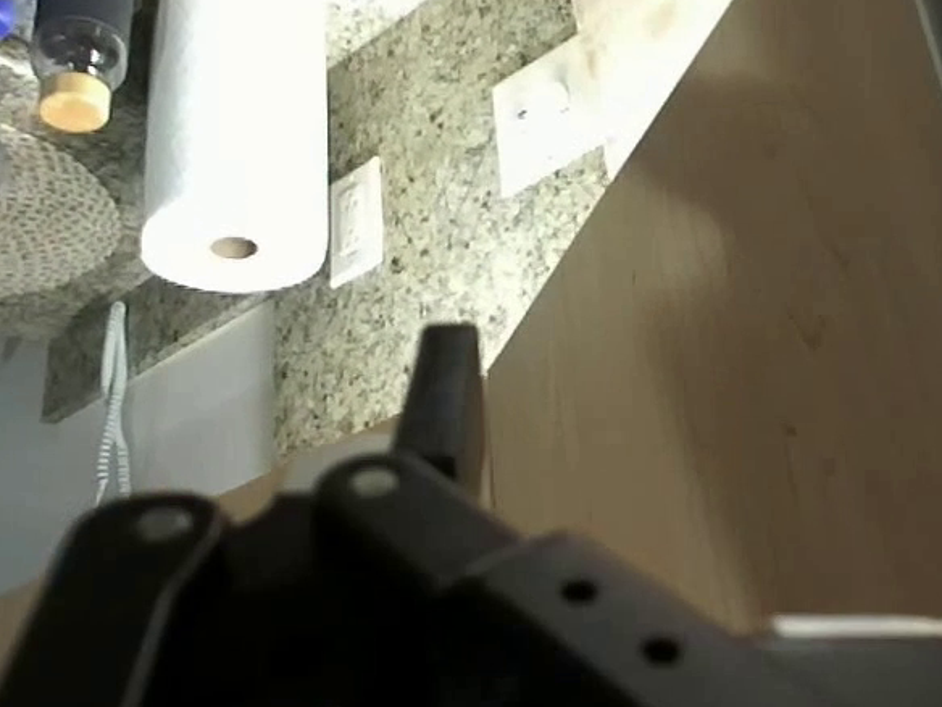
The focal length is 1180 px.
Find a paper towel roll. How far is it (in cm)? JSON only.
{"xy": [239, 99], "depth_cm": 101.4}
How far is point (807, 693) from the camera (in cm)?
7.9
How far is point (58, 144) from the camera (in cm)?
113.1
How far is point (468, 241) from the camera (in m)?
1.045
